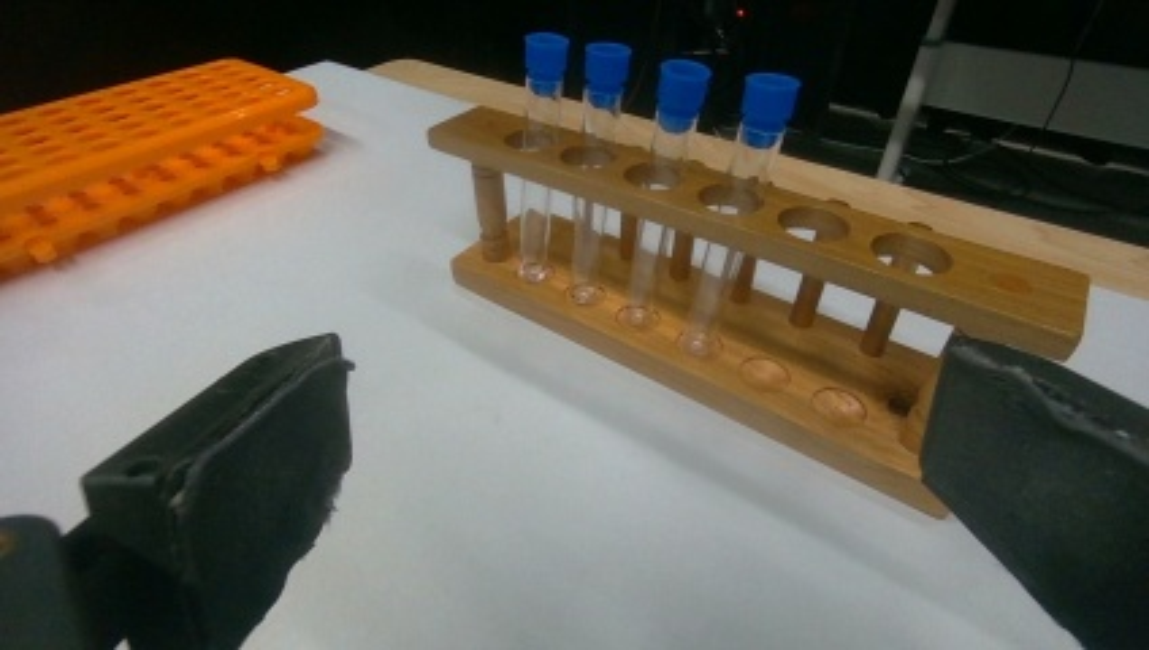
Query: In cm, what is the displacement from the camera's optical center to the blue-capped tube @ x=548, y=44? Use the axes x right, y down, z forward.
Result: -0.9, -10.4, 21.8
